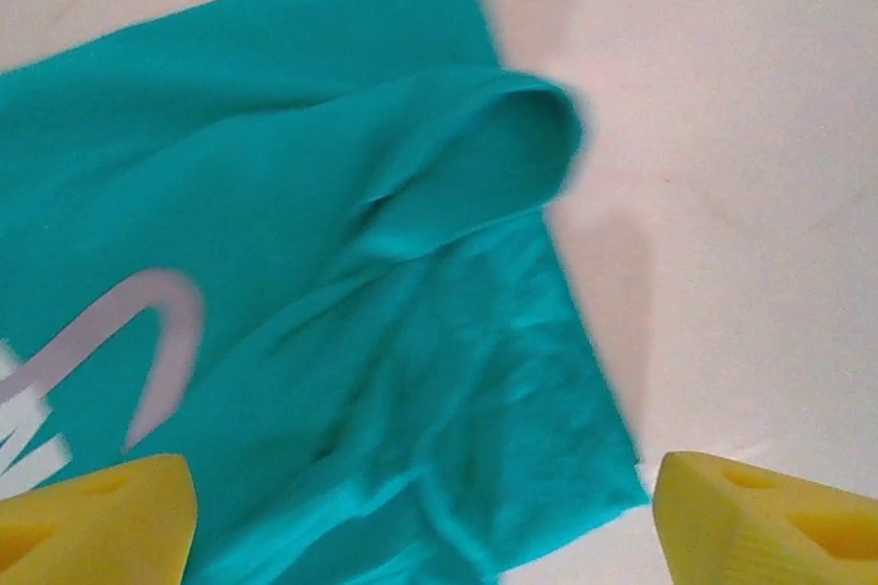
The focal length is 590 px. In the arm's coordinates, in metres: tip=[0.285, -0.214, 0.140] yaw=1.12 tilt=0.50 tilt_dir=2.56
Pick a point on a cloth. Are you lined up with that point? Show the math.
Cloth: at (384, 356)
Where the gripper would land: (403, 383)
Error right in the picture ≈ -0.006 m
Error up in the picture ≈ 0.009 m
Picture right, in the arm's axes = (cos(yaw), sin(yaw)) = (cos(1.12), sin(1.12)) = (0.436, 0.900)
Picture up, in the arm's axes = (-sin(yaw), cos(yaw)) = (-0.900, 0.436)
Move = error right × picture right + error up × picture up = -0.006 × (0.436, 0.900) + 0.009 × (-0.900, 0.436) = (-0.011, -0.001) m
Target = tip + move = (0.285, -0.214) + (-0.011, -0.001) = (0.274, -0.215) m
Distance to move = √((-0.011)² + (-0.001)²) = 0.011 m
Lined up (within 0.02 m)? 0.011 < 0.02, so yes
